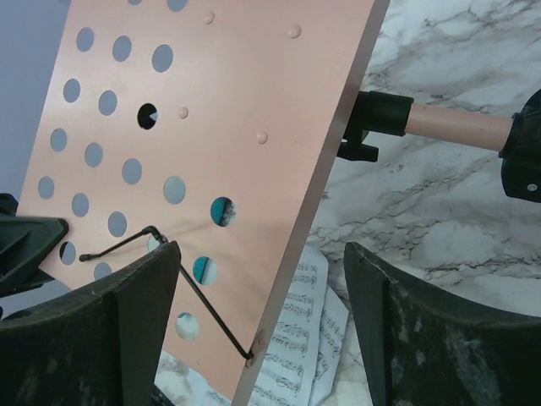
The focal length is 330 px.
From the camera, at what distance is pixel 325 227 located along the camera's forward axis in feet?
1.46

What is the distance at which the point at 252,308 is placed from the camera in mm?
191

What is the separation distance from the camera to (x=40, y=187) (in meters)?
0.29

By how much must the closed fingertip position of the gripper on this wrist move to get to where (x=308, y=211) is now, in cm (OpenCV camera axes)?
(2.6, -1.6, 4.0)

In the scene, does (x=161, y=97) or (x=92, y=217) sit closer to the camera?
(x=161, y=97)

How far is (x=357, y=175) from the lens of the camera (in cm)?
43.3

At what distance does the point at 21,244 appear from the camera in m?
0.28

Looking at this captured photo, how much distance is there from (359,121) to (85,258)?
22.9cm

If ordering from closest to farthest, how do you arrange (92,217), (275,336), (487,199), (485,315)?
(485,315) → (92,217) → (487,199) → (275,336)

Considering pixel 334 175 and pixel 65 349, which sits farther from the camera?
pixel 334 175

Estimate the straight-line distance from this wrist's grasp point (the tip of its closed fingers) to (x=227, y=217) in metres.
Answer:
0.07

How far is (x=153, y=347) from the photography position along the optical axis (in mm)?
115

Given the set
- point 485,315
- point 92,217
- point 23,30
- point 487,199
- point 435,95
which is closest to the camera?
point 485,315

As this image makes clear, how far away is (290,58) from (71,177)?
204 mm

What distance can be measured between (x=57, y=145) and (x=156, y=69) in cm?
12.0

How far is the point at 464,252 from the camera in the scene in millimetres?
316

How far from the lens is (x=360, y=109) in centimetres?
20.6

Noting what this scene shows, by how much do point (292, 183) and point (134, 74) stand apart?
0.15 m

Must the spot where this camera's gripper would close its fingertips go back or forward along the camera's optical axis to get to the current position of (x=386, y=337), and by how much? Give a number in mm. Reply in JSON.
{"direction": "back", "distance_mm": 58}

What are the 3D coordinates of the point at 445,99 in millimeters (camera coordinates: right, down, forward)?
(198, -122, 377)

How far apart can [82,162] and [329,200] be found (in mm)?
300

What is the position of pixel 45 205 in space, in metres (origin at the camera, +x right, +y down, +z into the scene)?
(-0.198, 0.000, 0.284)

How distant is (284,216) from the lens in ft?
0.60

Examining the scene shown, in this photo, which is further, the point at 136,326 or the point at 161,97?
the point at 161,97

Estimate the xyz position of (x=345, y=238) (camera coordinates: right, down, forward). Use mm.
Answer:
(91, 42, 418)

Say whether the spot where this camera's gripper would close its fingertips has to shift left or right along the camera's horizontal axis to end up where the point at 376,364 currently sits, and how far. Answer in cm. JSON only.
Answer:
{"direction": "right", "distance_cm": 3.8}
